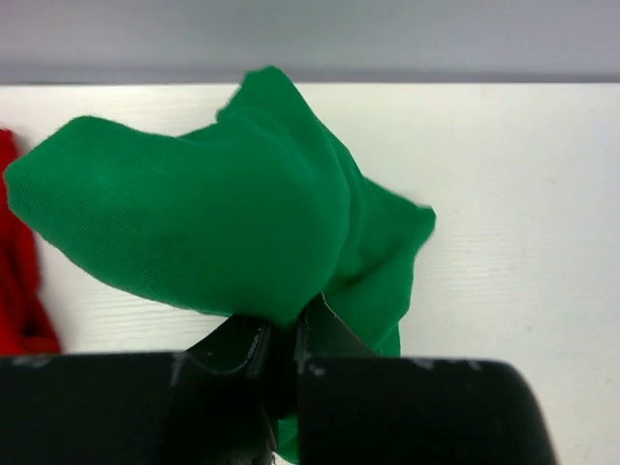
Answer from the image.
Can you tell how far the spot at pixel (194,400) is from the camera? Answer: ~1.4 inches.
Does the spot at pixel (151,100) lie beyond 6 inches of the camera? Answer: Yes.
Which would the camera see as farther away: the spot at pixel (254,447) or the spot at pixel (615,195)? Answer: The spot at pixel (615,195).
